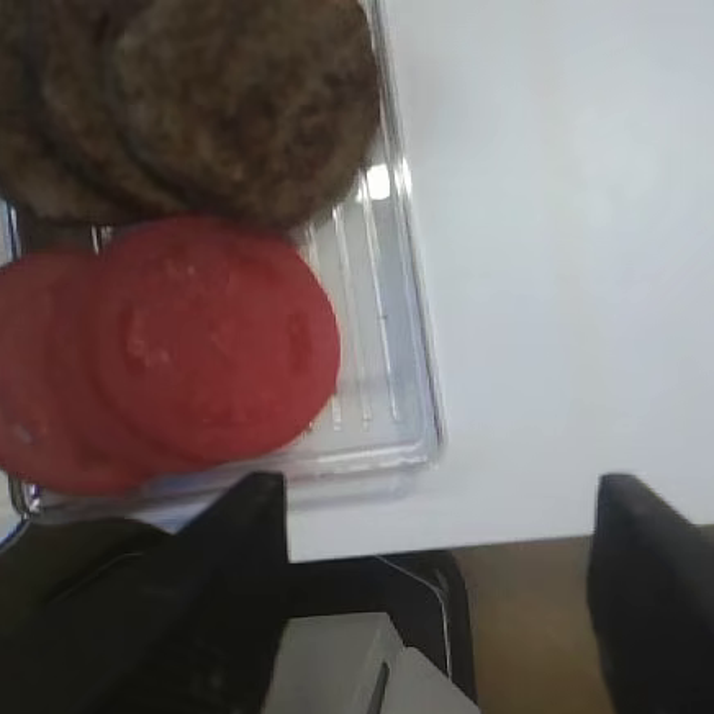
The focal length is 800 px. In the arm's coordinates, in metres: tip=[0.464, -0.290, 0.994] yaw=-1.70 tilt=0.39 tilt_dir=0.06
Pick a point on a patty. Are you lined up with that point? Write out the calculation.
Patty: at (248, 99)
Going straight down, the gripper lands at: (472, 436)
Offset right in the picture ≈ -0.071 m
Offset up in the picture ≈ 0.110 m
Picture right, in the arm's axes = (cos(yaw), sin(yaw)) = (cos(-1.70), sin(-1.70)) = (-0.129, -0.992)
Picture up, in the arm's axes = (-sin(yaw), cos(yaw)) = (0.992, -0.129)
Move = offset right × picture right + offset up × picture up = -0.071 × (-0.129, -0.992) + 0.110 × (0.992, -0.129) = (0.118, 0.056) m
Target = tip + move = (0.464, -0.290) + (0.118, 0.056) = (0.582, -0.234) m
Length of the move = √(0.118² + 0.056²) = 0.131 m
Lined up (within 0.02 m)? 0.131 ≥ 0.02, so no
